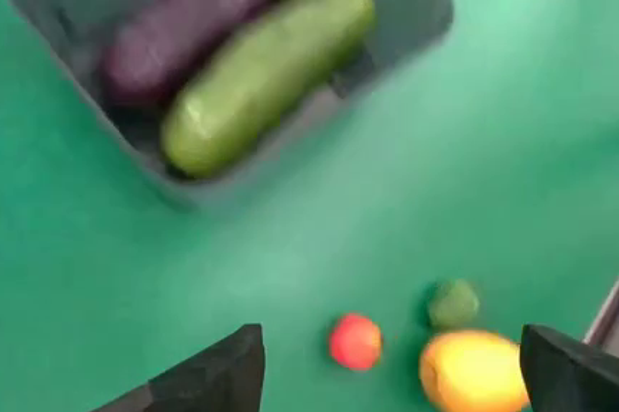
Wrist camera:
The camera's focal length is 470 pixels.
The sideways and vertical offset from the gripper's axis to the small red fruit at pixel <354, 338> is 0.010 m to the left and 0.080 m down.
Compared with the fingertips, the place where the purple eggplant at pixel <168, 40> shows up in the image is higher.
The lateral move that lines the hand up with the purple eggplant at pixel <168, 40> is 0.107 m to the left.
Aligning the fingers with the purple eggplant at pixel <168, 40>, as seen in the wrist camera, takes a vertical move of 0.082 m up.
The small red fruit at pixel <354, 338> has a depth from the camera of 0.275 m.
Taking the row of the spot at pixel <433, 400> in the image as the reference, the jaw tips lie above it.
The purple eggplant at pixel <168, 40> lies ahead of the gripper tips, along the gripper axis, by 0.169 m.
